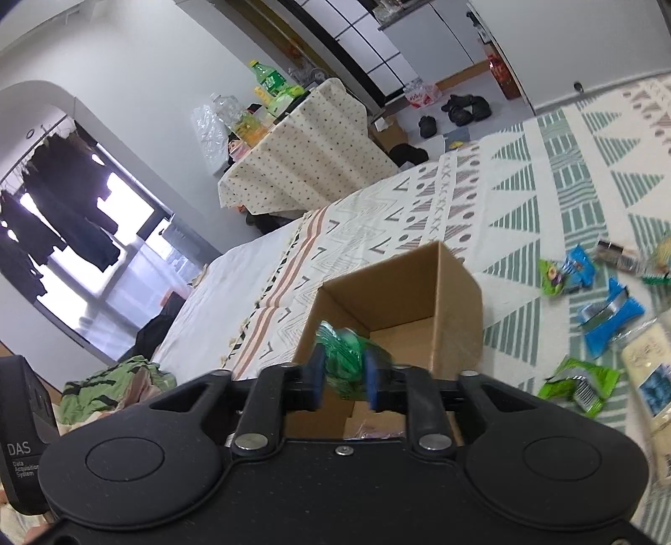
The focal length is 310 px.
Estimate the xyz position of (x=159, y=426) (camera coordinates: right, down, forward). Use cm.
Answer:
(-4.0, 3.3, 5.4)

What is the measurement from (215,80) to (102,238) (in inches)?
49.80

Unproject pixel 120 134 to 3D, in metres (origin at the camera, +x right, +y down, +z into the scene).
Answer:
(-1.231, -0.774, 1.265)

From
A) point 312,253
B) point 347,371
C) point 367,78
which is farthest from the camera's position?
point 367,78

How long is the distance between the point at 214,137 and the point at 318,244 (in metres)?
1.374

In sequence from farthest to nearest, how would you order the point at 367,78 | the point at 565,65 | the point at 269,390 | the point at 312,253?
1. the point at 367,78
2. the point at 565,65
3. the point at 312,253
4. the point at 269,390

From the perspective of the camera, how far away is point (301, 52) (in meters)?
2.663

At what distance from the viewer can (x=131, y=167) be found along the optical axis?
1440 mm

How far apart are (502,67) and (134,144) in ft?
6.762

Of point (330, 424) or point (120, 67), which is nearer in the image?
point (330, 424)

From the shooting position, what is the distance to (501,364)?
0.243 metres

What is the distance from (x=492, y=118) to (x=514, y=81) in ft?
0.898

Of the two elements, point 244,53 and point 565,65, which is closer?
point 565,65

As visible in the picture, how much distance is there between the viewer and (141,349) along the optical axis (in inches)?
77.36

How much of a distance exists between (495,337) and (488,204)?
21.3 centimetres

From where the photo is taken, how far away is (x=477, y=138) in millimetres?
1410

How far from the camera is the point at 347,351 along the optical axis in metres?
0.132

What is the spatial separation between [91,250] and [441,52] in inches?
118.46

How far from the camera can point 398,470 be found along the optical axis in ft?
0.159

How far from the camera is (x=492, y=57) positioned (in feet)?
4.221

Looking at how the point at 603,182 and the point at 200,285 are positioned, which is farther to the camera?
the point at 200,285

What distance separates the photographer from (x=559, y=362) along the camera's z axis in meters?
0.203

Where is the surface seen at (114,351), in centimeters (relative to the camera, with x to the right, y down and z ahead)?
(-197.4, 66.2, 209.5)
